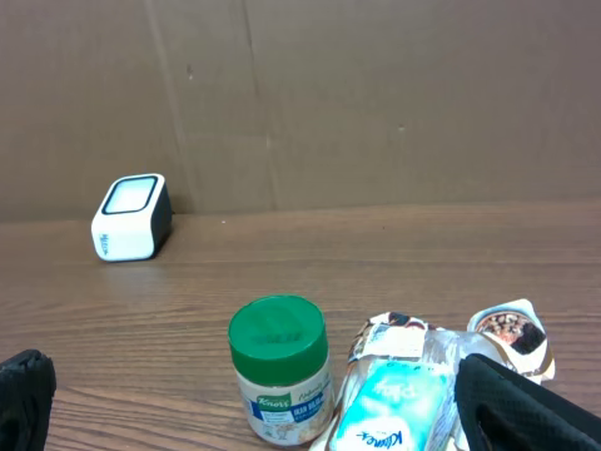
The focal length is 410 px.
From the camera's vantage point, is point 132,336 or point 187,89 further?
point 187,89

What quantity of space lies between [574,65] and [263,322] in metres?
0.500

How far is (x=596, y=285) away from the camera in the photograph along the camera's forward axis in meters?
0.406

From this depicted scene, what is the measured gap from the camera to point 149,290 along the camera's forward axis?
48.2cm

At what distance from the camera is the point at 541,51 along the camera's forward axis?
0.514 metres

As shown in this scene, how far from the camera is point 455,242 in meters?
0.507

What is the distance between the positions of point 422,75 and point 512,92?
0.113 metres

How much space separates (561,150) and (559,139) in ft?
0.053

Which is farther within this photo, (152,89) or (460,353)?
(152,89)

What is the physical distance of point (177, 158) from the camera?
0.656 m

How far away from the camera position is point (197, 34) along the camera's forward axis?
0.562 metres

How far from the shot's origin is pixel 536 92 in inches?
21.03

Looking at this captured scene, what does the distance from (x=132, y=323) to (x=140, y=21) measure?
0.429 metres

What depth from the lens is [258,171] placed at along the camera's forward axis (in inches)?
25.22

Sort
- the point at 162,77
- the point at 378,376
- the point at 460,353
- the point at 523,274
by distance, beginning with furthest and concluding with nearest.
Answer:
1. the point at 162,77
2. the point at 523,274
3. the point at 460,353
4. the point at 378,376

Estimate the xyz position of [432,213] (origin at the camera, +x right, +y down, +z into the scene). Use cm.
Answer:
(18.1, -1.6, 58.2)

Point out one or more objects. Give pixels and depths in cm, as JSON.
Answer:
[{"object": "brown cardboard wall", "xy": [368, 102], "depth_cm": 57.0}, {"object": "white barcode scanner", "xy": [133, 216], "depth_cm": 54.0}, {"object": "green-lidded jar", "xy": [279, 367], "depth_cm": 24.3}, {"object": "blue tissue pack", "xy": [392, 404], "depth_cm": 22.8}]

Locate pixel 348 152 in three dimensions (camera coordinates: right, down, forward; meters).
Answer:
(0.069, -0.107, 0.605)
